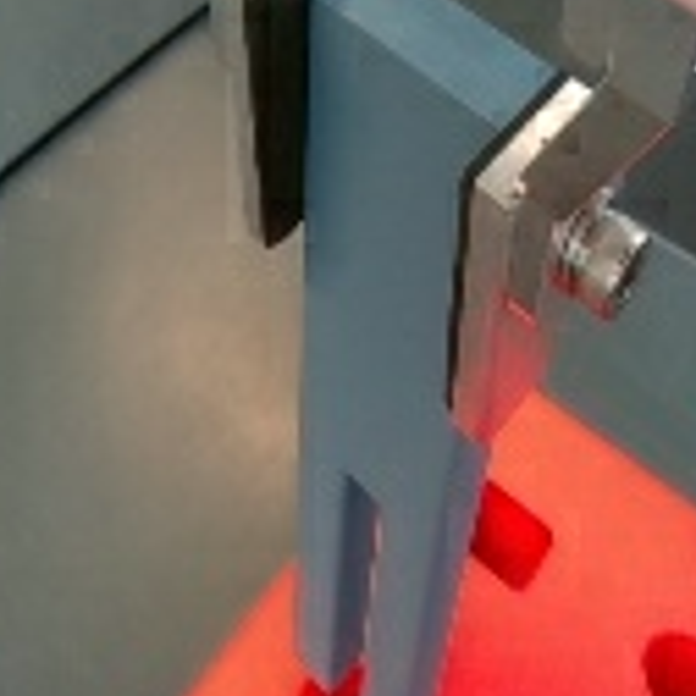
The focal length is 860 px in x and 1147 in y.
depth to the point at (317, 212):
14.9 centimetres.
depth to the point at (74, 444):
36.3 centimetres.
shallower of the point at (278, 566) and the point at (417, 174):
The point at (417, 174).
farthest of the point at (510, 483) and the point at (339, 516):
The point at (510, 483).
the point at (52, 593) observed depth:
32.5 centimetres.
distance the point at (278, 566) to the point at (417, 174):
22.3 centimetres.
